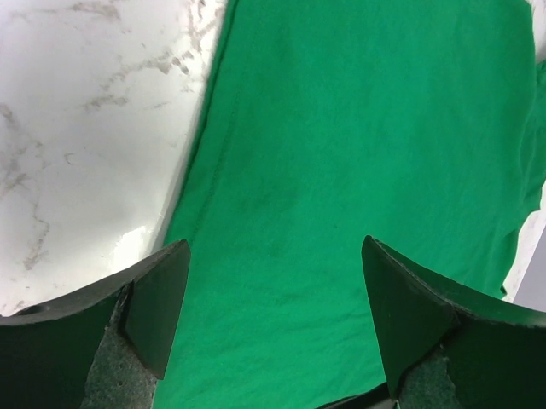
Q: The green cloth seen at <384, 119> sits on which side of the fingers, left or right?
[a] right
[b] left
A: a
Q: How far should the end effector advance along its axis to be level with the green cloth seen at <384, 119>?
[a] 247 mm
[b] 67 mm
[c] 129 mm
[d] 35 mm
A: c
